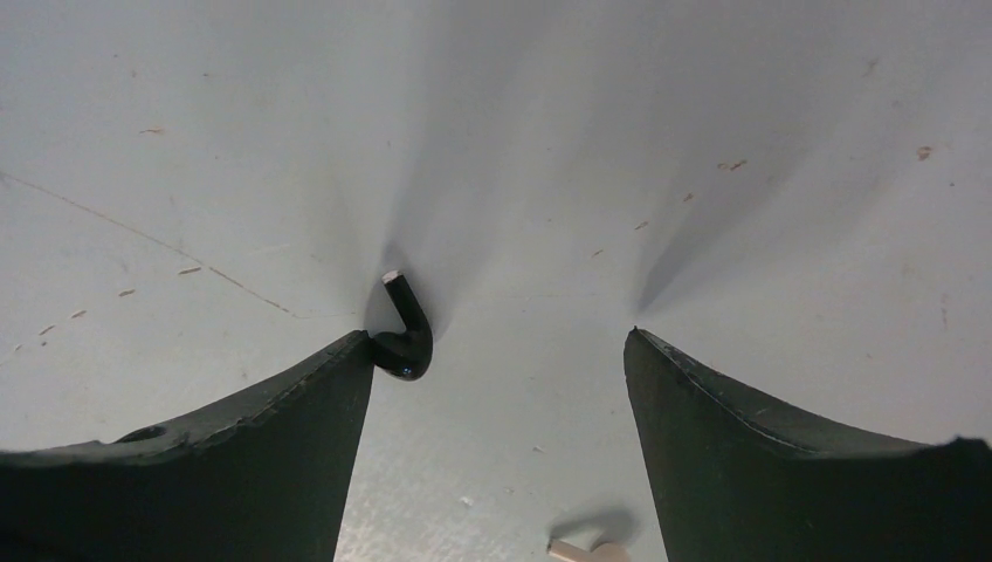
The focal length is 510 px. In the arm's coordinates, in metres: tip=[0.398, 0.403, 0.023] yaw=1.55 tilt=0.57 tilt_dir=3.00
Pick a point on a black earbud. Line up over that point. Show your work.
Black earbud: pixel (401, 350)
Spot straight below the gripper: (497, 333)
Error right in the picture ≈ -0.029 m
Error up in the picture ≈ -0.005 m
Picture right, in the arm's axes = (cos(yaw), sin(yaw)) = (cos(1.55), sin(1.55)) = (0.021, 1.000)
Picture up, in the arm's axes = (-sin(yaw), cos(yaw)) = (-1.000, 0.021)
Move = error right · picture right + error up · picture up = -0.029 · (0.021, 1.000) + (-0.005) · (-1.000, 0.021) = (0.004, -0.029) m
Goal = tip + move = (0.398, 0.403) + (0.004, -0.029) = (0.402, 0.374) m
Distance to move = √(0.004² + (-0.029)²) = 0.029 m
Already lined up (within 0.02 m)? 0.029 ≥ 0.02, so no
